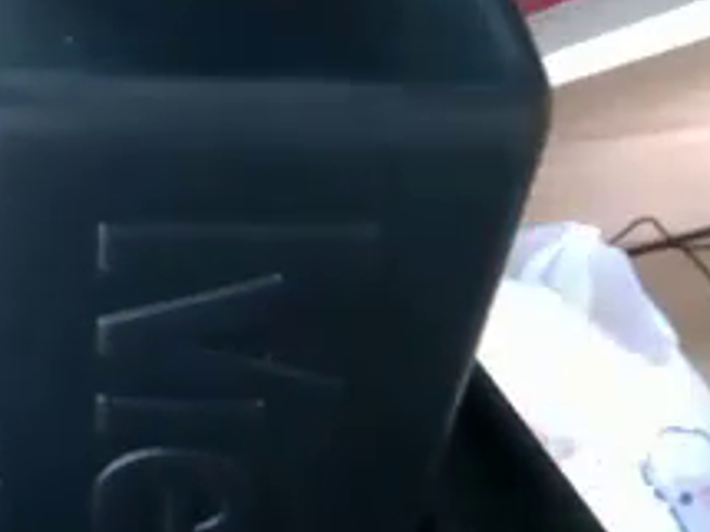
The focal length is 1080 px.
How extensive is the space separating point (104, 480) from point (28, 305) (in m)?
0.017

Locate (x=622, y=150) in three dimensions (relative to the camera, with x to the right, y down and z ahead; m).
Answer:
(0.170, -0.075, 0.788)

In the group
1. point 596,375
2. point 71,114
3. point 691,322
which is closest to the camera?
point 71,114

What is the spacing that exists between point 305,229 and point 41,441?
0.023m

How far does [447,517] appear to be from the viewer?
8.9 centimetres

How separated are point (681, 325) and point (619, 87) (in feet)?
0.556

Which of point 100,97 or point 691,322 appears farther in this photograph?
point 691,322

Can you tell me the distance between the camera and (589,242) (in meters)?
0.572

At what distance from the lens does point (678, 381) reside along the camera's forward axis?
478 millimetres

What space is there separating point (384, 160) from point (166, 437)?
24mm

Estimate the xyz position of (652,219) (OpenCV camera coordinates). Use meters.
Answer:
(0.191, -0.029, 0.797)

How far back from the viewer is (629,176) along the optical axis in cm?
79.5

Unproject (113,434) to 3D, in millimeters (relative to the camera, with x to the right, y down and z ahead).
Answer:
(-16, 11, 69)

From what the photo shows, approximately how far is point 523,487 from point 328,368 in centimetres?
3.2

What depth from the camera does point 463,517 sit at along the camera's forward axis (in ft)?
0.296

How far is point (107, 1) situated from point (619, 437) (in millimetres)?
436

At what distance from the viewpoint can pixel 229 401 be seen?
0.226 feet

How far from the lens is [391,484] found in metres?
0.077

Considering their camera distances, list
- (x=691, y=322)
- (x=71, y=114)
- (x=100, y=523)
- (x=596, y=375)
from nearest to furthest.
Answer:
1. (x=71, y=114)
2. (x=100, y=523)
3. (x=596, y=375)
4. (x=691, y=322)

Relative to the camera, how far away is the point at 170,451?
71 mm

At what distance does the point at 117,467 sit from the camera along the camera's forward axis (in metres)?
0.071

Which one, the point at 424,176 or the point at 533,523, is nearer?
the point at 424,176
